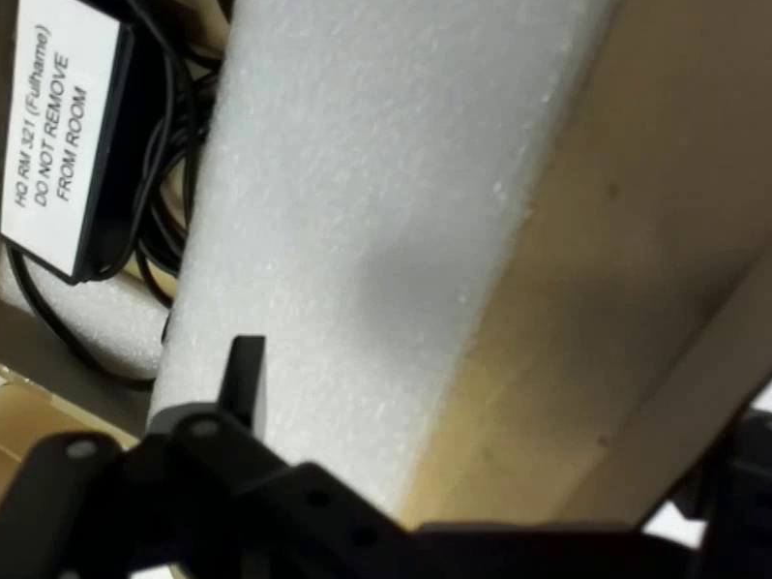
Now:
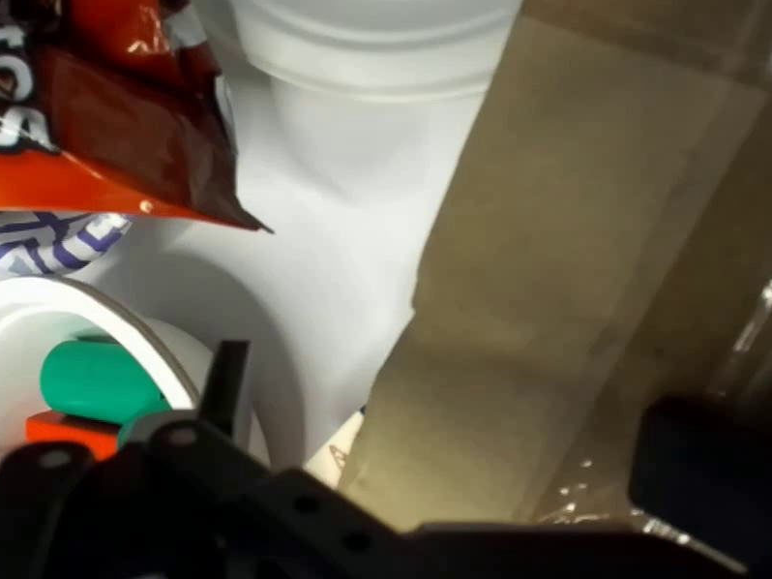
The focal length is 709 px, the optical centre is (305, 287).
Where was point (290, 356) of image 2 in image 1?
out of view
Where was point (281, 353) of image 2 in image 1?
out of view
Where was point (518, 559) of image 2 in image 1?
on the gripper
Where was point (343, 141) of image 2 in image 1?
out of view
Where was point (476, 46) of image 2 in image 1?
out of view
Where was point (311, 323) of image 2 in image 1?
out of view
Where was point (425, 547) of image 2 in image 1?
on the gripper
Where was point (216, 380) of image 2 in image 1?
on the gripper
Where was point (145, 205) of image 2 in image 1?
out of view
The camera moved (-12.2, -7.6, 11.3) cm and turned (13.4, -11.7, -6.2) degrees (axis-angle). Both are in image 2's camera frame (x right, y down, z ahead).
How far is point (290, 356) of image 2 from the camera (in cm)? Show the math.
Match in image 1: out of view, so can't triangulate
Estimated depth ~ 25.2 cm
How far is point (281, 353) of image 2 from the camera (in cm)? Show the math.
Match in image 1: out of view, so can't triangulate
Estimated depth ~ 25.5 cm
